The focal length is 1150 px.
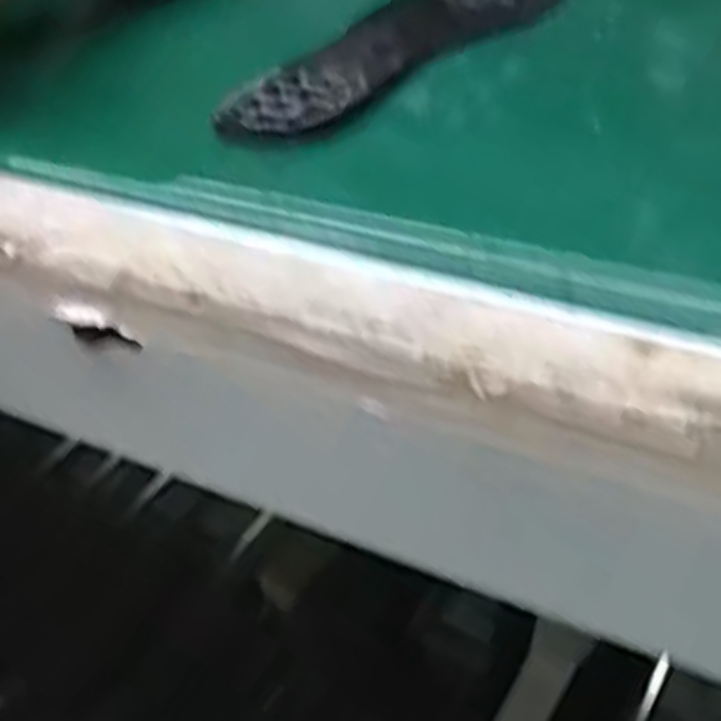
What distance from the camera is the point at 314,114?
0.465 m

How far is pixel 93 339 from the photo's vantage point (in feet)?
1.293

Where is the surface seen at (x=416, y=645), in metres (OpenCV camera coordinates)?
(0.032, 0.165, 0.679)

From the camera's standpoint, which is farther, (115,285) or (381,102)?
(381,102)

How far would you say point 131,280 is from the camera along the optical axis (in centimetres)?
36.5

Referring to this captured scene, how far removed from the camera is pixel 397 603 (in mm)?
670

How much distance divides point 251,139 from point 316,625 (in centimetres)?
31.3

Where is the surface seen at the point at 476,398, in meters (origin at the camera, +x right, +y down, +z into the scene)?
(0.032, 0.010, 0.315)

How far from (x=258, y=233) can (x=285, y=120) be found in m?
0.099

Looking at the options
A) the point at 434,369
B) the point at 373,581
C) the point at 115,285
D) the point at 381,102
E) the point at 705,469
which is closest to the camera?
the point at 705,469

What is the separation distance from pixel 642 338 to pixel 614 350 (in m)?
0.012

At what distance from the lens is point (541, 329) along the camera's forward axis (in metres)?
0.321

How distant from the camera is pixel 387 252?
367 millimetres

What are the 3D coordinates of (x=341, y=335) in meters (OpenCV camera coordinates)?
(-0.006, -0.007, 0.330)

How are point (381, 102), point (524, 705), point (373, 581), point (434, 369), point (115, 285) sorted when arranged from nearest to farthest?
point (434, 369) → point (115, 285) → point (381, 102) → point (524, 705) → point (373, 581)

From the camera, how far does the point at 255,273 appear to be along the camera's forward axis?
0.357 metres

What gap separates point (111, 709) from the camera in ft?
2.263

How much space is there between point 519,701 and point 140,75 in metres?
0.394

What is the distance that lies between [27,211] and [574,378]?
210 mm

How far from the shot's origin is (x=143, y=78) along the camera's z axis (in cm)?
63.6

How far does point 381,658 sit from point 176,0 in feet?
1.313

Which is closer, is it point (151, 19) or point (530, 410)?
point (530, 410)

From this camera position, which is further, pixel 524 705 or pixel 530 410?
pixel 524 705
